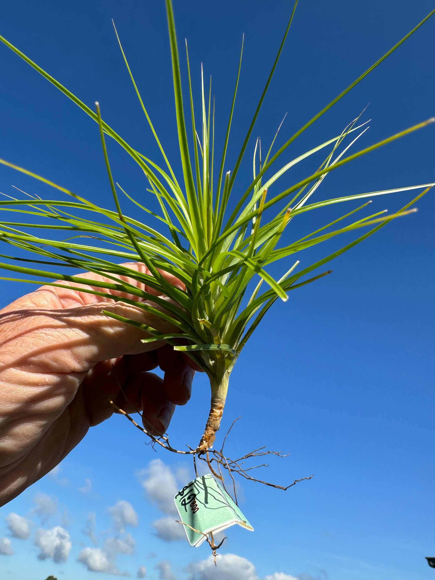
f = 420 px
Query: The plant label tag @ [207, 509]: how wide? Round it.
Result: Maybe 1 inch.
